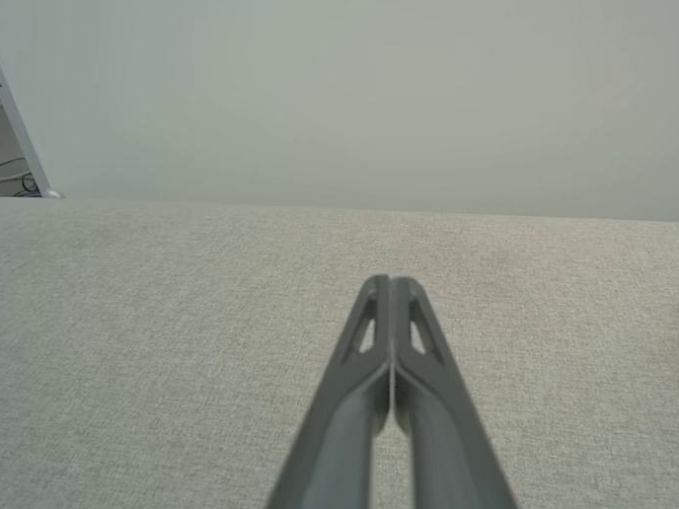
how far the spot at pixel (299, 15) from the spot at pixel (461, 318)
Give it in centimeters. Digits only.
46.2
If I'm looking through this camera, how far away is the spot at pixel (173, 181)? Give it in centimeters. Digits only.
79.8
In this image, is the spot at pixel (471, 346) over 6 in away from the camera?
yes
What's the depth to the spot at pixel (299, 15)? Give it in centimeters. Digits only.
60.3
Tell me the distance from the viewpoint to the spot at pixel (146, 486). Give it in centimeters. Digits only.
24.0
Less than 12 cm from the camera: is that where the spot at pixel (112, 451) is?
no
